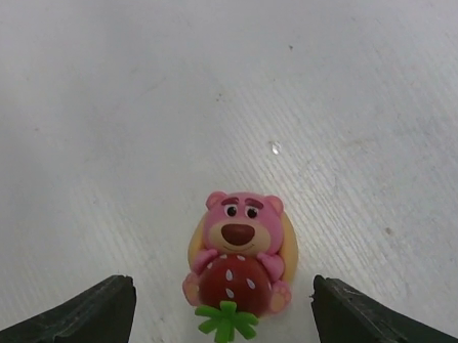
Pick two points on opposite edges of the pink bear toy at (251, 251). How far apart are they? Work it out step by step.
Real size: about 5.2 cm
Opposite edges: (190, 245), (298, 257)
Apparent size = sqrt((298 - 190)^2 + (257 - 245)^2) = 109 px
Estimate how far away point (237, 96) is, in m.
0.220
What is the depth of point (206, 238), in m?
0.182
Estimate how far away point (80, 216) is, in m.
0.226
